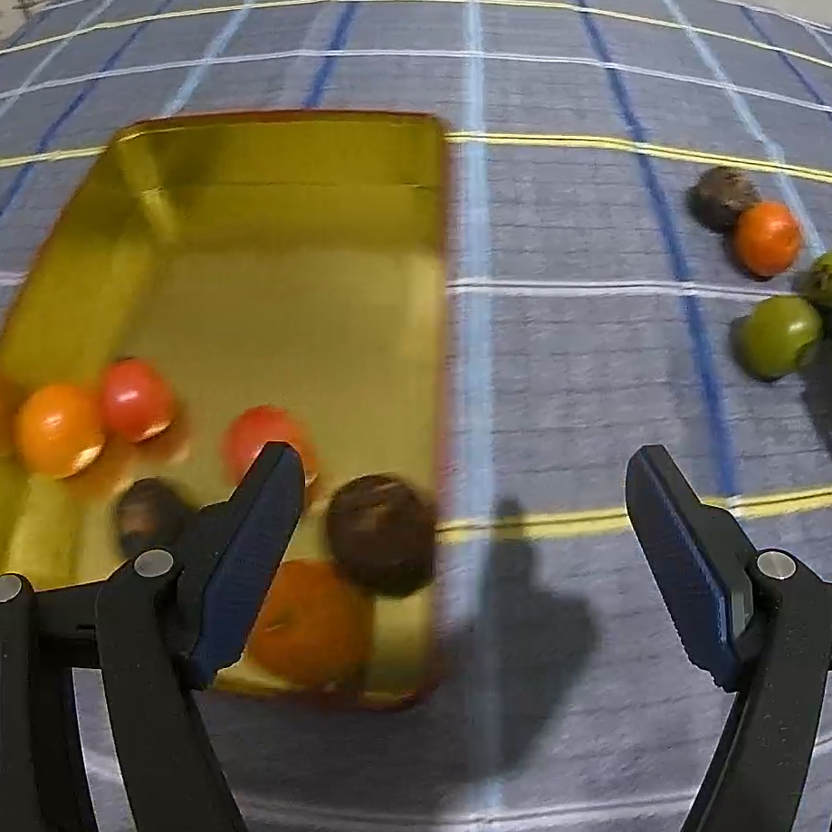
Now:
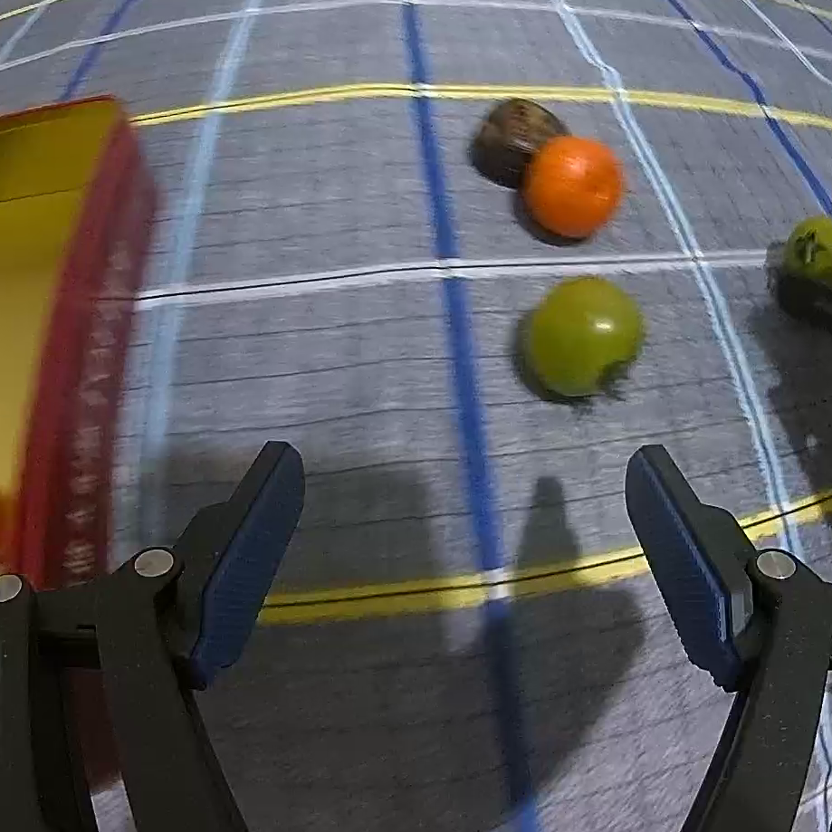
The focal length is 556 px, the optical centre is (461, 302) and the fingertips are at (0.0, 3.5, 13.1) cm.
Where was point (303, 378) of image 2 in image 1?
[596, 357]
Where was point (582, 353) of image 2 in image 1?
[791, 348]
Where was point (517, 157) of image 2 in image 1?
[730, 213]
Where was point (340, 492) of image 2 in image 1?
[629, 438]
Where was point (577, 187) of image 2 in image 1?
[775, 240]
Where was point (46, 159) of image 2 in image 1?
[327, 154]
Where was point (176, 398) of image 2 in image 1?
[496, 365]
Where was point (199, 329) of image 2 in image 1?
[507, 314]
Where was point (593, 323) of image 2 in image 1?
[791, 324]
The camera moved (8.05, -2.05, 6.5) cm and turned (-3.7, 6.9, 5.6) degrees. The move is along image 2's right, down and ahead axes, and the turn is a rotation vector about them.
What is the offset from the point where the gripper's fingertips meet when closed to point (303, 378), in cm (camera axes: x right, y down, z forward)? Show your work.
In image 1: (596, 357)
Lens distortion: small
Without the rotation = (596, 357) rotated by (3.7, -6.9, -5.6) degrees = (529, 310)
Parallax in x = 529 - 303 = 226 px
Pixels from centre = 529 - 461 = 68 px
Depth = (focal length · move right - pixels from centre · move ahead) / parallax = (556 · 8.05 - 68 · 6.5) / 226 = (4475.8 - 442) / 226 = 4033.8 / 226 = 17.8 cm
Right of the camera ≈ -5.3 cm
Down from the camera ≈ 2.5 cm
Offset = (right, down, depth) - fingertips = (-5.3, 2.5, 17.8) - (0.0, 3.5, 13.1) = (-5.3, -1.0, 4.7) cm
Would the fingertips close on that exact spot? no
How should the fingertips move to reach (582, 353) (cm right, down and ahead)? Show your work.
In image 1: (791, 348)
Lens distortion: too large to triangulate
Depth by eye ≈ 15.5 cm
Right of the camera = (x - centre x) · depth / focal length = (582 - 461) · 15.5 / 556 = 3.4 cm
Down from the camera = (y - centre y) · depth / focal length = (353 - 302) · 15.5 / 556 = 1.4 cm
Offset = (right, down, depth) - fingertips = (3.4, 1.4, 15.5) - (0.0, 3.5, 13.1) = (3.4, -2.1, 2.4) cm
Would the fingertips close on that exact spot? no
